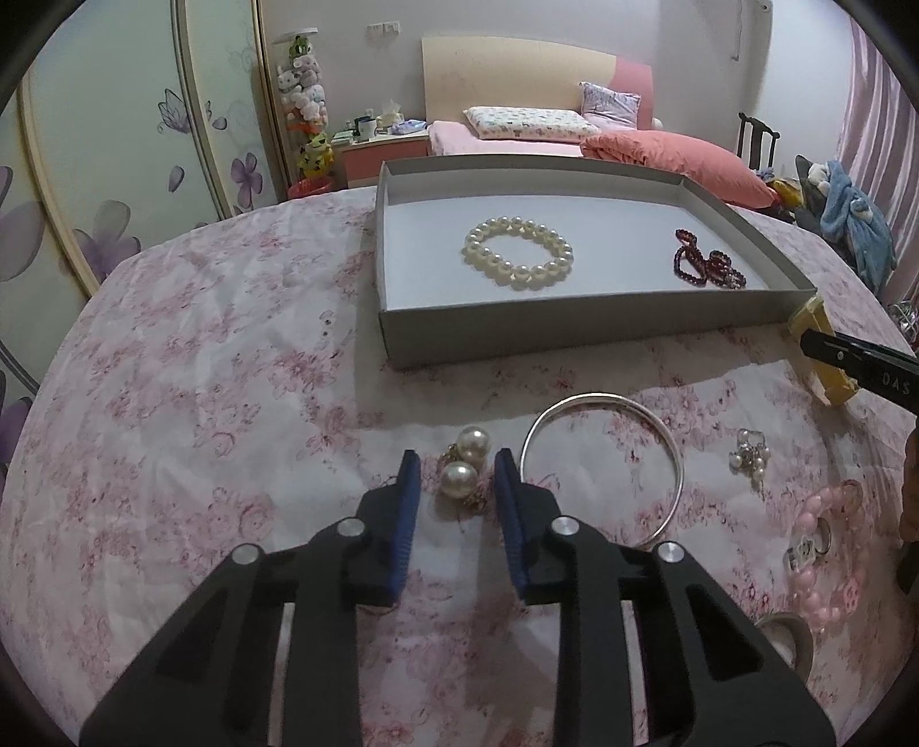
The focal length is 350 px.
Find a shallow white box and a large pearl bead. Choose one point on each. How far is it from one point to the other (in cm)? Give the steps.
Shallow white box: at (441, 312), depth ≈ 13.5 cm
Large pearl bead: at (458, 478), depth ≈ 11.9 cm
Gap in the image plane ≈ 6.0 cm
Depth gap = 13.5 - 11.9 = 1.6 cm
Total distance = √(gap in the image plane² + depth gap²) = √(6.0² + 1.6²) = 6.2 cm
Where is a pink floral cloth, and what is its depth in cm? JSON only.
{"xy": [221, 400], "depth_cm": 14.8}
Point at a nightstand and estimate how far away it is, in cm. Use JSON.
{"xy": [359, 162], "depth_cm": 152.0}
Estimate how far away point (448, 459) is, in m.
0.13
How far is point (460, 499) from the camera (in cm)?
12.1
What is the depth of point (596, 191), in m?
0.29
